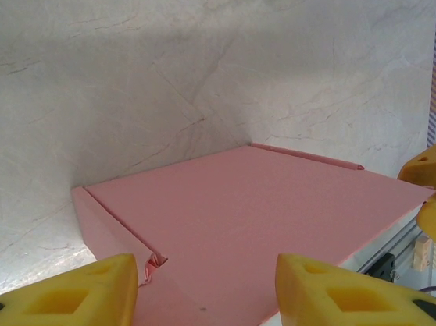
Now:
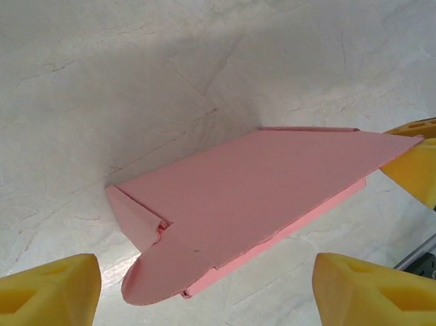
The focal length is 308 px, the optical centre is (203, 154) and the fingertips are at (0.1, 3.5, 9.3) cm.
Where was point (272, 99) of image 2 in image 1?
[261, 107]
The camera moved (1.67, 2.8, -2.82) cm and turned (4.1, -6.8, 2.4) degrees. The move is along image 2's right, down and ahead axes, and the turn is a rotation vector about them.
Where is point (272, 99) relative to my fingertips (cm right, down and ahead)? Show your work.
In image 1: (261, 107)
Lens distortion: small
Corrected for the turn = (261, 107) rotated by (-4.1, 6.8, -2.4) degrees = (298, 125)
Parallax in x = 298 - 272 = 26 px
Pixels from centre = 298 - 203 = 95 px
Depth = (focal length · move right - pixels from centre · move ahead) / parallax = (308 · 1.67 - 95 · (-2.82)) / 26 = (514.36 - (-267.9)) / 26 = 782.26 / 26 = 30.1 cm
Right of the camera = (x - centre x) · depth / focal length = (272 - 203) · 30.1 / 308 = 6.7 cm
Down from the camera = (y - centre y) · depth / focal length = (99 - 154) · 30.1 / 308 = -5.4 cm
Offset = (right, down, depth) - fingertips = (6.7, -5.4, 30.1) - (0.1, 3.5, 9.3) = (6.6, -8.9, 20.8) cm
Would closing now pinch that exact spot? no
